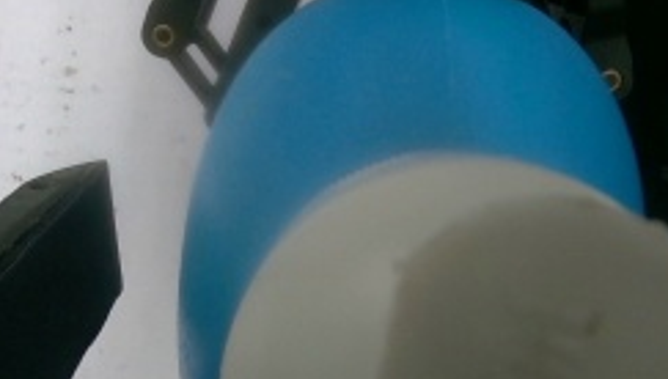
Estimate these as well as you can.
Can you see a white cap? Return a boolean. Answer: true
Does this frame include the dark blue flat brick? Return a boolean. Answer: false
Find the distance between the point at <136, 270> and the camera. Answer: In camera coordinates, the point at <136, 270> has a depth of 32.3 centimetres.
